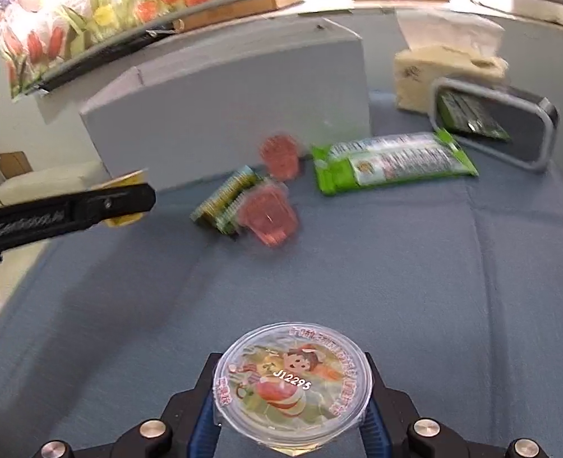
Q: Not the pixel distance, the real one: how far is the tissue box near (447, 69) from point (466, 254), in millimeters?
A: 242 mm
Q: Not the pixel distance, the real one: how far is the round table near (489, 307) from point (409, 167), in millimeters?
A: 147 mm
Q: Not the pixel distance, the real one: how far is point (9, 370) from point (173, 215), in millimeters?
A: 222 mm
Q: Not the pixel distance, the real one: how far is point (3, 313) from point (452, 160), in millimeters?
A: 492 mm
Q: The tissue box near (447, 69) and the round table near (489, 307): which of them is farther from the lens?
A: the tissue box
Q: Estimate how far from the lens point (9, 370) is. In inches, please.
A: 8.7 in
